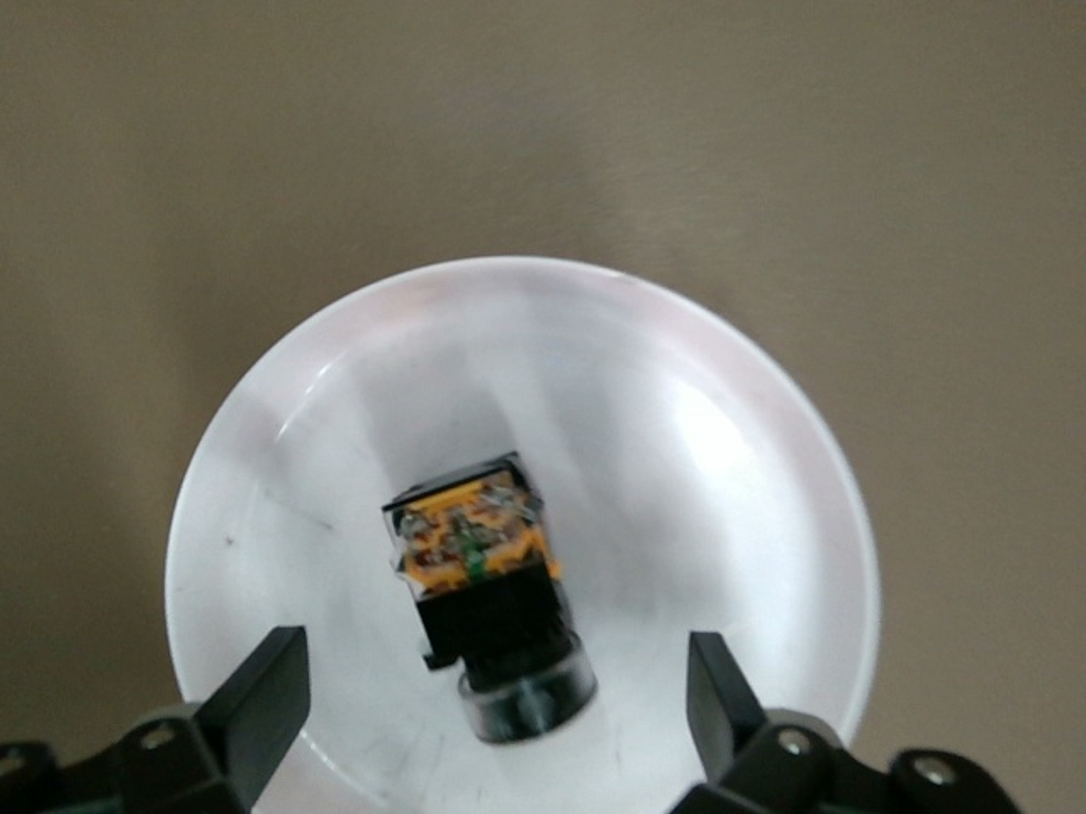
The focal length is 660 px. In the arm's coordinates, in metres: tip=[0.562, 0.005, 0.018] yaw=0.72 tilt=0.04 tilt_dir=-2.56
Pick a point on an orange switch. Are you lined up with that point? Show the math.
Orange switch: at (484, 568)
Spot straight below the gripper: (503, 648)
Gap right in the image ≈ -0.004 m
Gap up in the image ≈ 0.022 m
Image right, in the arm's axes = (cos(yaw), sin(yaw)) = (cos(0.72), sin(0.72)) = (0.752, 0.659)
Image up, in the arm's axes = (-sin(yaw), cos(yaw)) = (-0.659, 0.752)
Move = gap right × image right + gap up × image up = -0.004 × (0.752, 0.659) + 0.022 × (-0.659, 0.752) = (-0.018, 0.014) m
New position = tip + move = (0.562, 0.005) + (-0.018, 0.014) = (0.544, 0.019) m
Length of the move = √((-0.018)² + 0.014²) = 0.023 m
Lined up (within 0.02 m)? 0.023 ≥ 0.02, so no
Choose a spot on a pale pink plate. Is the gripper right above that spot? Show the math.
Pale pink plate: at (713, 458)
Spot straight below the gripper: (503, 648)
Gap right in the image ≈ 0.055 m
Gap up in the image ≈ 0.044 m
Image right, in the arm's axes = (cos(yaw), sin(yaw)) = (cos(0.72), sin(0.72)) = (0.752, 0.659)
Image up, in the arm's axes = (-sin(yaw), cos(yaw)) = (-0.659, 0.752)
Move = gap right × image right + gap up × image up = 0.055 × (0.752, 0.659) + 0.044 × (-0.659, 0.752) = (0.012, 0.069) m
New position = tip + move = (0.562, 0.005) + (0.012, 0.069) = (0.574, 0.074) m
Length of the move = √(0.012² + 0.069²) = 0.070 m
Lined up (within 0.02 m)? 0.070 ≥ 0.02, so no
